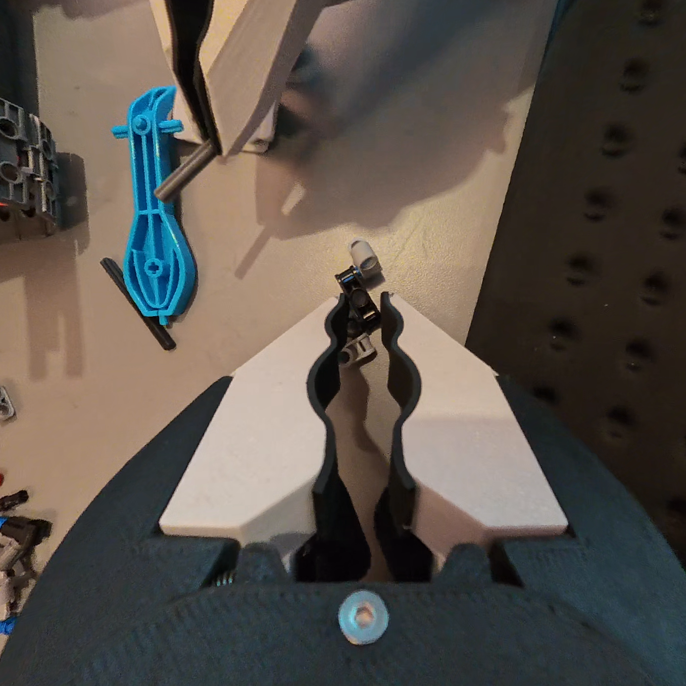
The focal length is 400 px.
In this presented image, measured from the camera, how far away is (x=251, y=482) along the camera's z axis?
0.235ft

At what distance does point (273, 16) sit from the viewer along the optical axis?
3.40 inches

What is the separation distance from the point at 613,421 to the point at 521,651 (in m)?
0.099

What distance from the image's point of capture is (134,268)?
16.4 centimetres

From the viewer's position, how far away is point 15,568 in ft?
0.564

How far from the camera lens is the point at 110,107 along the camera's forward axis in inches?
6.96

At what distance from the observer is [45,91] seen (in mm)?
182

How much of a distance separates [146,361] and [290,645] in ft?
0.480

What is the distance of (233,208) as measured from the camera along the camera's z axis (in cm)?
16.6

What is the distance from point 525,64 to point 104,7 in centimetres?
18.0

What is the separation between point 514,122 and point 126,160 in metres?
0.160

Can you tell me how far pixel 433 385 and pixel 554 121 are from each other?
4.16 inches

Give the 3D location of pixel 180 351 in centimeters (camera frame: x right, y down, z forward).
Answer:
(-6.6, 0.3, 16.8)

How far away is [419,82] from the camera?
154 millimetres

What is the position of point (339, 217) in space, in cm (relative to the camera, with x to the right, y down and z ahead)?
(-0.1, -5.0, 15.8)

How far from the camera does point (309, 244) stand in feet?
0.526

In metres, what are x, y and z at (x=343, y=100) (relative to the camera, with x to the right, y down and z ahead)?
(0.001, -0.098, 0.159)
